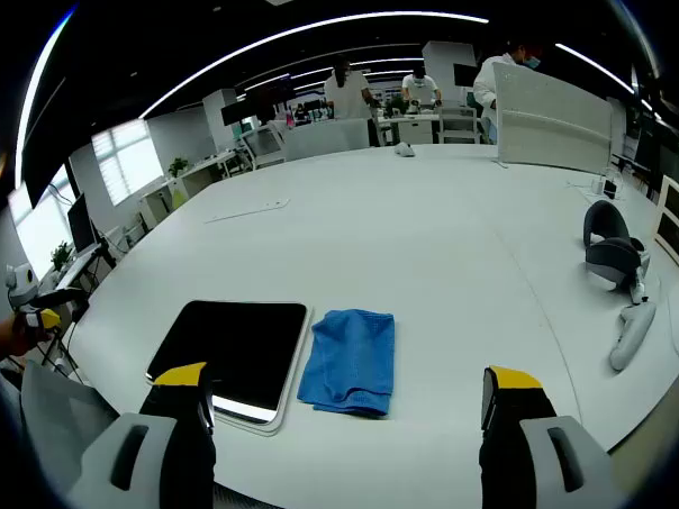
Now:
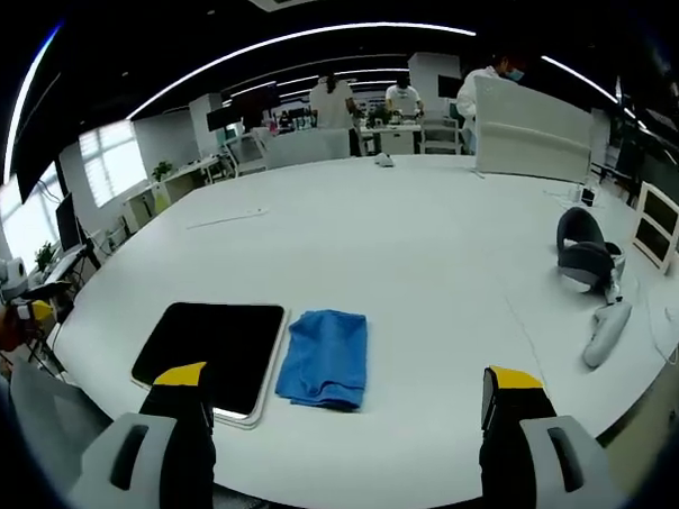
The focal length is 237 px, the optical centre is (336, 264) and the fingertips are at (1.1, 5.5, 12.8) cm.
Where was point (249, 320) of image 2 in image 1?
[269, 319]
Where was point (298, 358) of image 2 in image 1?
[322, 362]
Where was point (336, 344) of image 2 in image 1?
[363, 346]
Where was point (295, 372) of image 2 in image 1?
[319, 376]
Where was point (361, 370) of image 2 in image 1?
[389, 374]
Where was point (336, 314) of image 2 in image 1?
[363, 313]
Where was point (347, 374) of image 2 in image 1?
[375, 379]
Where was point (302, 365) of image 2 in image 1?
[327, 369]
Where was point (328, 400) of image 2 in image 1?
[355, 407]
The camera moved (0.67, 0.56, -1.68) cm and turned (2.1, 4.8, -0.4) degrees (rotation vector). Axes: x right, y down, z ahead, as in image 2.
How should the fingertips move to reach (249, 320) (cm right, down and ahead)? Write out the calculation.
Match in image 1: (269, 319)
Lens distortion: too large to triangulate
Estimated depth ≈ 29.1 cm
Right of the camera ≈ -11.5 cm
Down from the camera ≈ 7.5 cm
Offset = (right, down, depth) - fingertips = (-11.5, 7.5, 29.1) - (1.1, 5.5, 12.8) = (-12.6, 2.0, 16.3) cm
If I closed now, would that point be between the fingertips? no
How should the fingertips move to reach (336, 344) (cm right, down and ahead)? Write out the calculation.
Match in image 1: (363, 346)
Lens distortion: too large to triangulate
Estimated depth ≈ 23.4 cm
Right of the camera ≈ 0.1 cm
Down from the camera ≈ 8.3 cm
Offset = (right, down, depth) - fingertips = (0.1, 8.3, 23.4) - (1.1, 5.5, 12.8) = (-1.0, 2.8, 10.6) cm
If I closed now, would that point be between the fingertips? no
